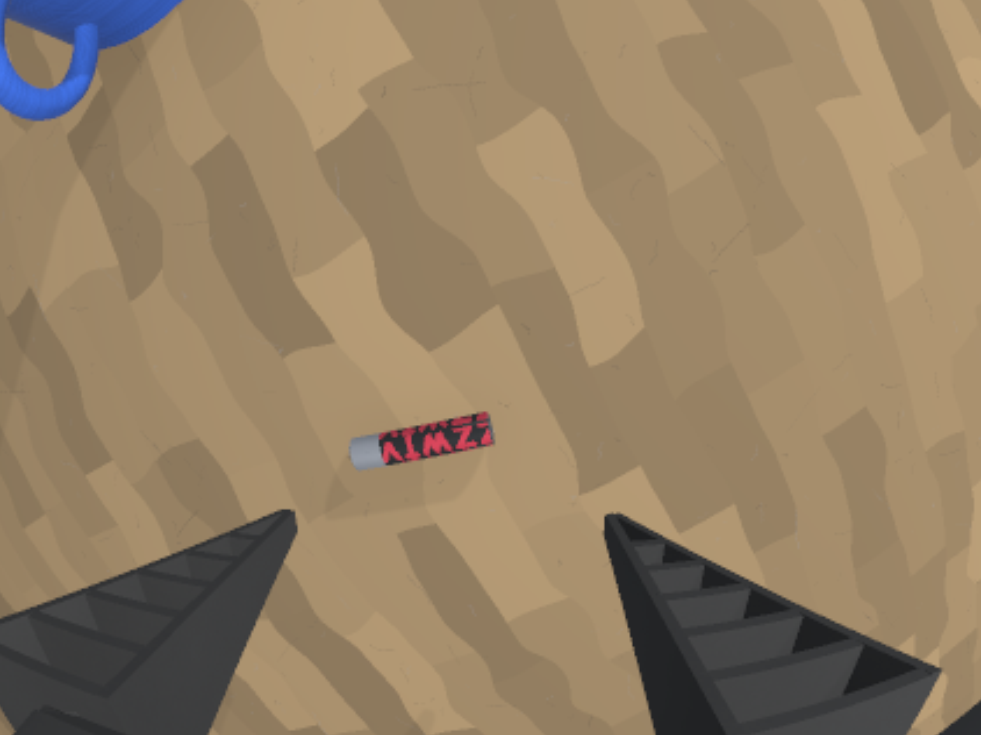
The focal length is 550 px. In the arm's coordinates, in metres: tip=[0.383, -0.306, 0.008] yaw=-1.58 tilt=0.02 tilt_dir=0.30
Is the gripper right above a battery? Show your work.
Battery: at (421, 440)
Going straight down, the gripper lands at: (458, 461)
Error right in the image ~ -0.009 m
Error up in the image ~ 0.011 m
Image right, in the arm's axes = (cos(yaw), sin(yaw)) = (cos(-1.58), sin(-1.58)) = (-0.009, -1.000)
Image up, in the arm's axes = (-sin(yaw), cos(yaw)) = (1.000, -0.009)
Move = error right * image right + error up * image up = -0.009 * (-0.009, -1.000) + 0.011 * (1.000, -0.009) = (0.011, 0.009) m
New position = tip + move = (0.383, -0.306) + (0.011, 0.009) = (0.394, -0.297) m
Distance to move = sqrt(0.011**2 + 0.009**2) = 0.014 m
Lined up (within 0.02 m)? 0.014 < 0.02, so yes
